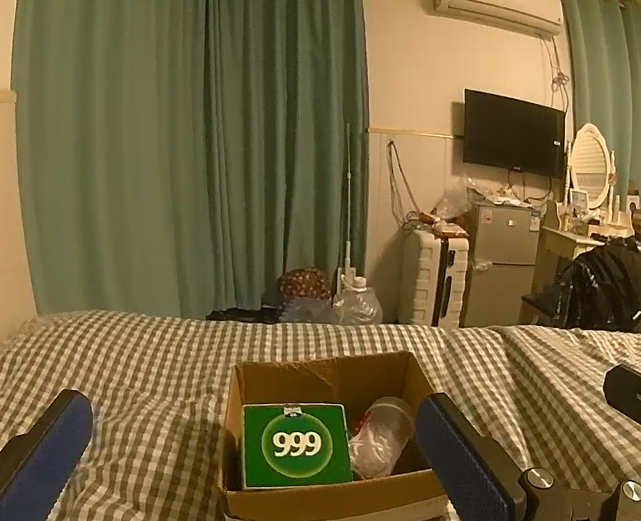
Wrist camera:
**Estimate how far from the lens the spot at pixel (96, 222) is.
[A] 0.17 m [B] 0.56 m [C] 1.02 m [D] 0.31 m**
C

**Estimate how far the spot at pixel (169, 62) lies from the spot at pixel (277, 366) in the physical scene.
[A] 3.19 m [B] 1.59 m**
B

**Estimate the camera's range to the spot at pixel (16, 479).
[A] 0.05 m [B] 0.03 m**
A

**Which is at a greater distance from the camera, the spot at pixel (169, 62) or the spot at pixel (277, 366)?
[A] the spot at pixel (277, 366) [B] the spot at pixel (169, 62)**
B

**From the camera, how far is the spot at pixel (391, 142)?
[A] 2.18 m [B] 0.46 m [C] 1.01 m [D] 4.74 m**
A

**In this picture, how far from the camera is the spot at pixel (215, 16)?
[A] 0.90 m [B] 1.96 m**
B

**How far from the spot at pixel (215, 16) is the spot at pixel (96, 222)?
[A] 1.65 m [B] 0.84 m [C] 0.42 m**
A

